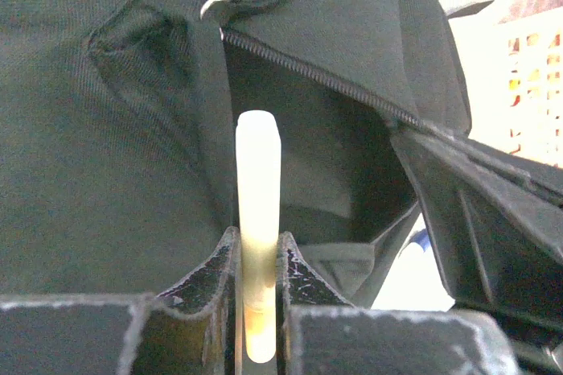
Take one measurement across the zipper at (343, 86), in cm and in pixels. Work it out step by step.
Actual span ≈ 8.8 cm
Edges: (223, 32), (420, 121)
Span in pixels = √((420 - 223)² + (121 - 32)²) = 216 px
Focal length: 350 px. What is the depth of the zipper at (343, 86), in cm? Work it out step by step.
Distance = focal length · actual span / span in pixels = 350 · 8.8 / 216 = 14.3 cm
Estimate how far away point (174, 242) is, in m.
0.198
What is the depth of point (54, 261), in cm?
15.8
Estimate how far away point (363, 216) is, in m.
0.242
